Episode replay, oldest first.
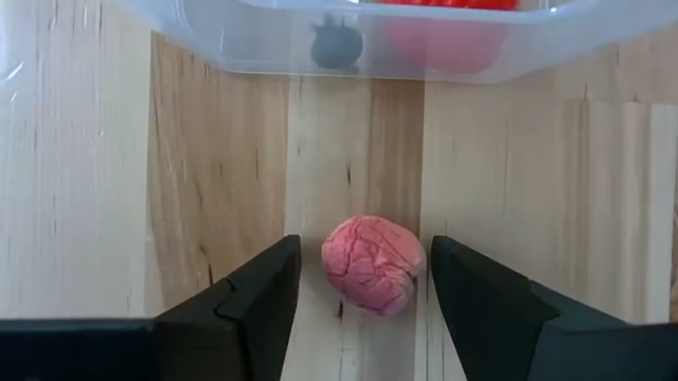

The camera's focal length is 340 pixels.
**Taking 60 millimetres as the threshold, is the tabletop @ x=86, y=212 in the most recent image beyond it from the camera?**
Yep

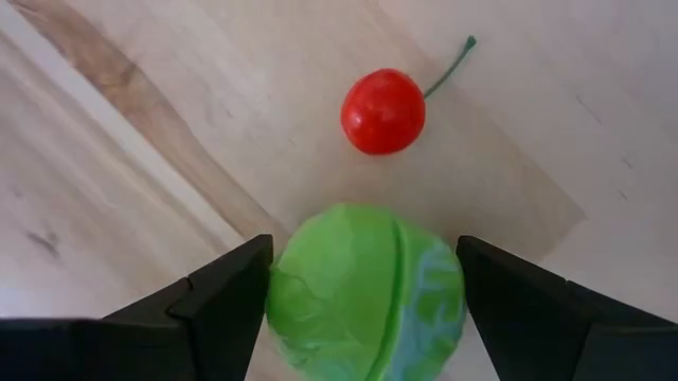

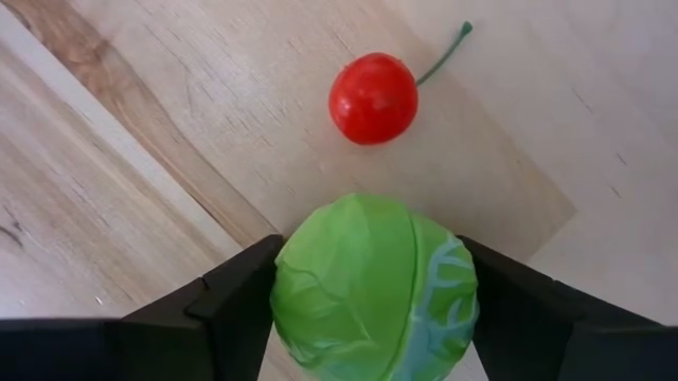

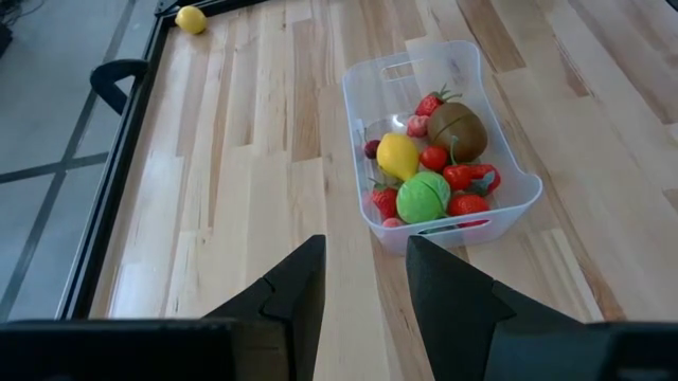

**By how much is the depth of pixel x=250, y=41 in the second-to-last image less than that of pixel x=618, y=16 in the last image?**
308 millimetres

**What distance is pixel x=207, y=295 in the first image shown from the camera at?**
66 millimetres

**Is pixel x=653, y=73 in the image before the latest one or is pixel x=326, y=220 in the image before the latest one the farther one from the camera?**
Pixel x=653, y=73 in the image before the latest one

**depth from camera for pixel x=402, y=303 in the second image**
86 millimetres

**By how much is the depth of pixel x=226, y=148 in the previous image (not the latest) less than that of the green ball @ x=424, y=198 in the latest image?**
191 millimetres

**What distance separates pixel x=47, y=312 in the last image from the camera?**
1337 millimetres

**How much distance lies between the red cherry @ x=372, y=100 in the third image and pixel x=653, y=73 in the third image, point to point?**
103 millimetres

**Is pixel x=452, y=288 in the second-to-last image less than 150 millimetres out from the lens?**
Yep

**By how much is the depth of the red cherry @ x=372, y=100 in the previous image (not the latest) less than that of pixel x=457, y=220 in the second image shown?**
27 millimetres

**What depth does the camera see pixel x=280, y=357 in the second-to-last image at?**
114 millimetres

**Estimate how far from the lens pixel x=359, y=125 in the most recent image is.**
416 millimetres

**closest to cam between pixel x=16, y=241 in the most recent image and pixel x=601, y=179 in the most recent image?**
Pixel x=601, y=179 in the most recent image

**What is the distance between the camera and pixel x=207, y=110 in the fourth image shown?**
492 millimetres

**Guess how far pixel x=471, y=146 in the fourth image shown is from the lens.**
327 millimetres

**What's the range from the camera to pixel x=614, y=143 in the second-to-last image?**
116 millimetres

